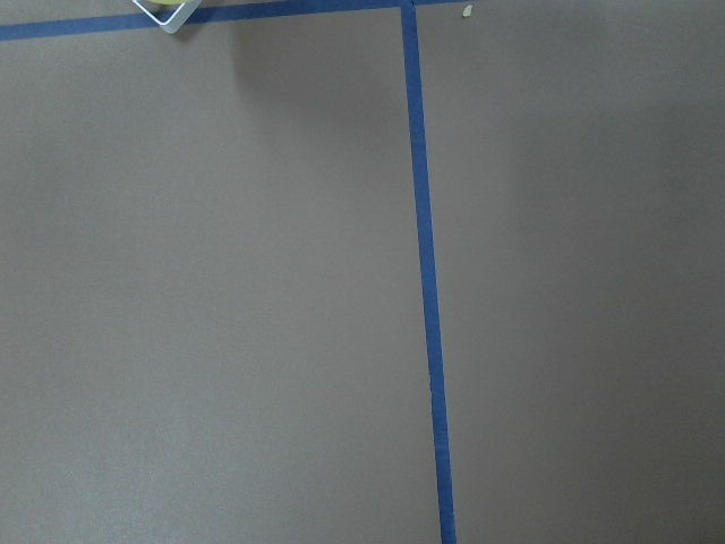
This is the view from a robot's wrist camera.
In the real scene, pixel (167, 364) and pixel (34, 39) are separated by 234mm, point to point.
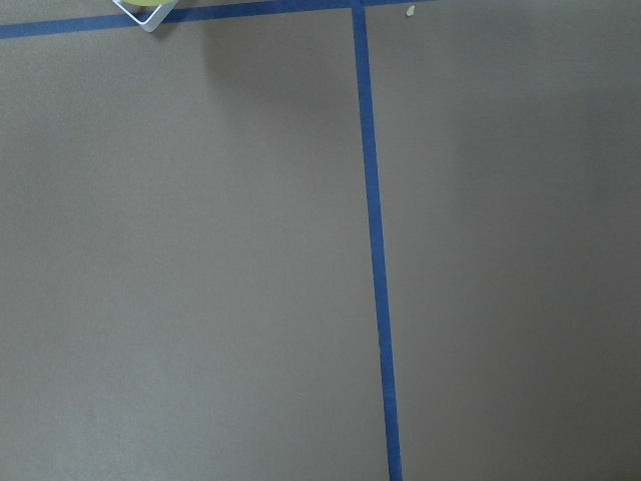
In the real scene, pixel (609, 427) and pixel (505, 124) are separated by 251mm, point to point.
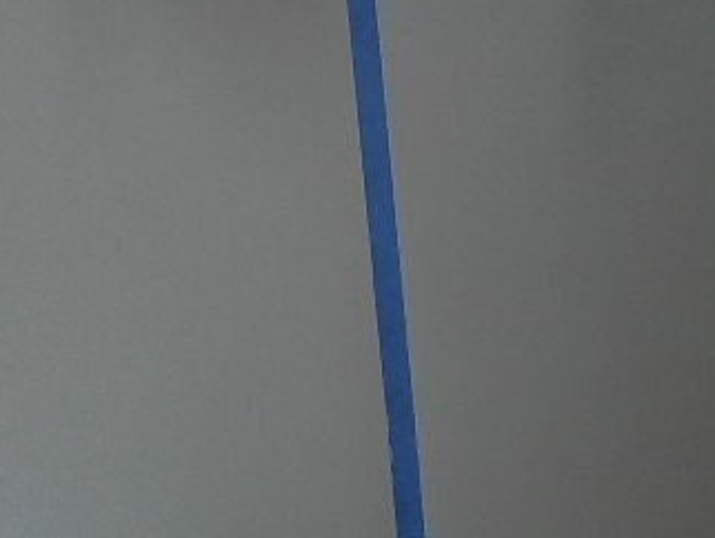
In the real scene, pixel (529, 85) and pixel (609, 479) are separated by 142mm, point to point.
